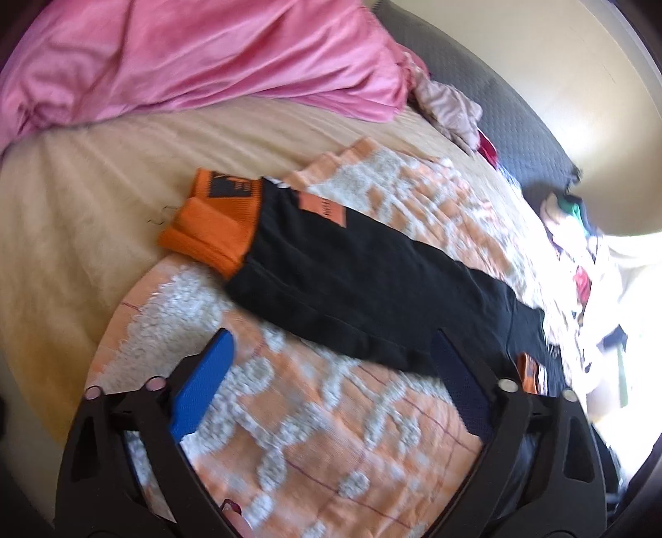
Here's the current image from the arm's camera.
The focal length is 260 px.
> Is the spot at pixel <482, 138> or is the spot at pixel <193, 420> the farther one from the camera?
spot at pixel <482, 138>
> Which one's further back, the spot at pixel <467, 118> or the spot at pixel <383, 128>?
spot at pixel <467, 118>
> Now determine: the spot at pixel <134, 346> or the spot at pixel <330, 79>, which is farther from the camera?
spot at pixel <330, 79>
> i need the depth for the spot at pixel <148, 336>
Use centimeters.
9.5
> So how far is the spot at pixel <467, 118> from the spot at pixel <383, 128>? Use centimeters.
71.2
